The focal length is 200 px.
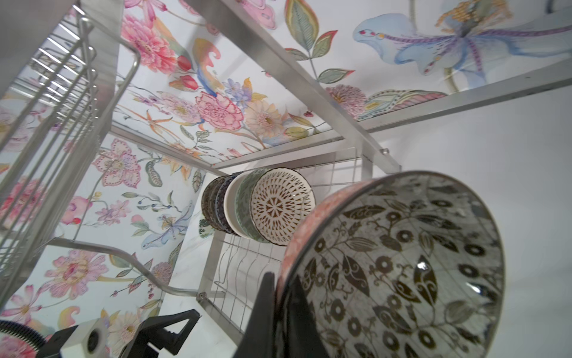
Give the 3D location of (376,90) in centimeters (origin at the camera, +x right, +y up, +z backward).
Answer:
(16.1, 12.6, -33.1)

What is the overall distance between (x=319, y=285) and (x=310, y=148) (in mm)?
375

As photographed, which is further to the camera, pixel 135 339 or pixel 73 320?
pixel 73 320

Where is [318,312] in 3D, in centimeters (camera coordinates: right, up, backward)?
(2.3, -7.9, -12.0)

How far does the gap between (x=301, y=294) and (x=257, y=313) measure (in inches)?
0.73

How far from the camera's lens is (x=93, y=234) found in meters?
0.69

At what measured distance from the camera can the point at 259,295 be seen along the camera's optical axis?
7.8 centimetres

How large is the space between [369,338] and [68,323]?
96.0cm

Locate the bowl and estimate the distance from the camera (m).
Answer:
(402, 263), 0.129 m

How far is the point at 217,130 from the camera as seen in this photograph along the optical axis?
60.5cm

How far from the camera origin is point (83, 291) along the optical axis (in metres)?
0.66

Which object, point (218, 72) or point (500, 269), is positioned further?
point (218, 72)

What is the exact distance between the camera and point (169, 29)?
0.33m

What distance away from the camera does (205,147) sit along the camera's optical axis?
757mm

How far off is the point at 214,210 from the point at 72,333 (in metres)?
0.22

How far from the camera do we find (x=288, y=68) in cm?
15.3

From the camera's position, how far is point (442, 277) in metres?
0.12

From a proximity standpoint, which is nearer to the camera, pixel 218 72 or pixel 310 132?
pixel 218 72
